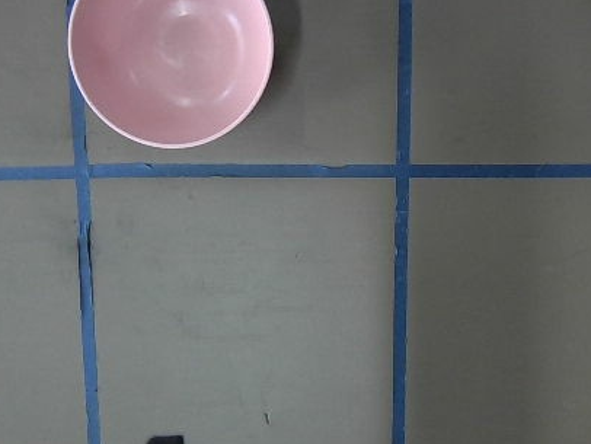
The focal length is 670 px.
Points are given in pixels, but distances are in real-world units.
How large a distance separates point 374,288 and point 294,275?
61 mm

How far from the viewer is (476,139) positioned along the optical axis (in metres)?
0.482

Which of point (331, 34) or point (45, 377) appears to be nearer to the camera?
point (331, 34)

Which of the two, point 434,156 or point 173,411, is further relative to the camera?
point 173,411

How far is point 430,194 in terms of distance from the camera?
492 mm

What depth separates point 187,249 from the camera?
51.7 centimetres

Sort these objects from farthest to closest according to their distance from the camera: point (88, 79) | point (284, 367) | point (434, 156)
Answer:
point (284, 367)
point (434, 156)
point (88, 79)

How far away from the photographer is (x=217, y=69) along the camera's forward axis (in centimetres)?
48.4

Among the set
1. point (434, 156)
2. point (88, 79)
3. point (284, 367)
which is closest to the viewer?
point (88, 79)

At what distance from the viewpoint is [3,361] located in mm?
546

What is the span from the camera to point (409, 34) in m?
0.475

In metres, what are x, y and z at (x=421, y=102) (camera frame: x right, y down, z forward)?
(0.091, -0.087, 0.482)

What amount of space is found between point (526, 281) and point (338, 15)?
0.787ft

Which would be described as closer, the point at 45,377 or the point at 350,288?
the point at 350,288

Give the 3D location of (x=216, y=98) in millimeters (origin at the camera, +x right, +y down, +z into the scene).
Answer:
(-56, -89, 483)

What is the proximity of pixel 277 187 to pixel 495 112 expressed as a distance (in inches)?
6.64

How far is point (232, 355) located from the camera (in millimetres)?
527

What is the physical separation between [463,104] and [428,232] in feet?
0.319

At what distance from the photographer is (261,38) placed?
0.448m

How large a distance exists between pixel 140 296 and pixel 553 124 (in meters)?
0.335

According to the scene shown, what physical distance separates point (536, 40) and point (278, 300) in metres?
0.269

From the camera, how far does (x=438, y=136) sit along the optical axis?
48.4cm

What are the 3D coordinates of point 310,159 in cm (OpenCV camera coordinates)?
(1.1, -4.6, 49.7)
